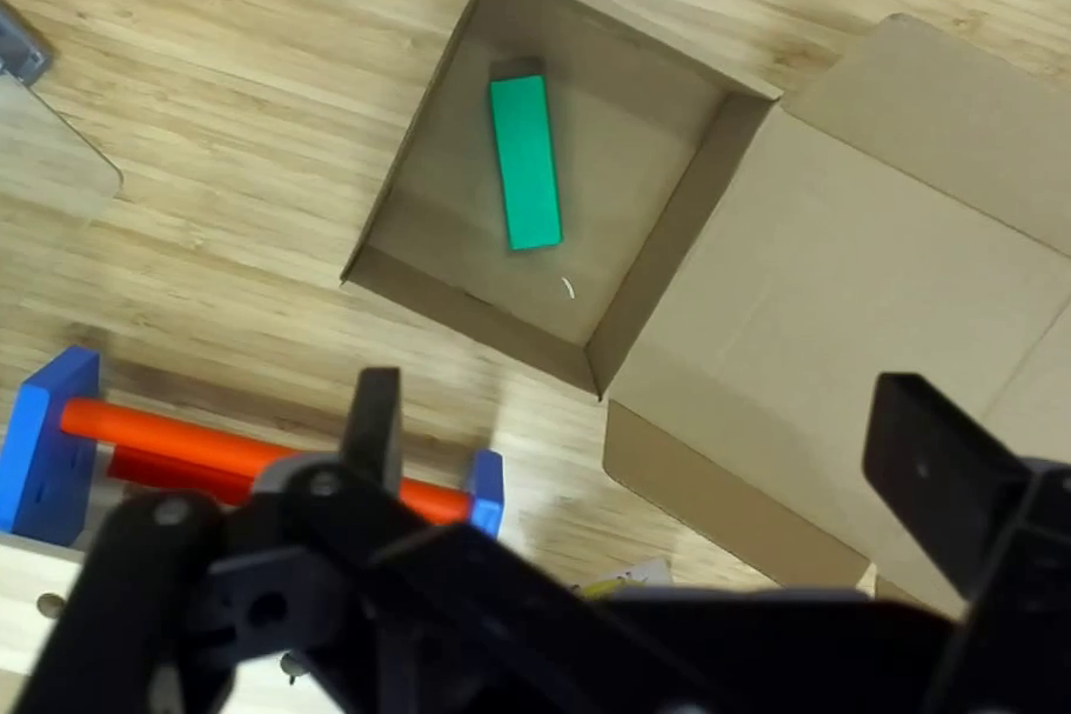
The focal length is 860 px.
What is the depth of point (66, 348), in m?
0.467
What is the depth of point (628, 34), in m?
0.429
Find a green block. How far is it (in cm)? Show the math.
Position in the image: (519, 94)
Edges: (515, 78), (537, 247)
Size in pixels = √((537 − 515)² + (247 − 78)²) = 170 px
Real size ≈ 9.0 cm
Depth = focal length × real size / size in pixels = 860 × 9.0 / 170 = 45.5 cm
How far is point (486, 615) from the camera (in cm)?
8.4
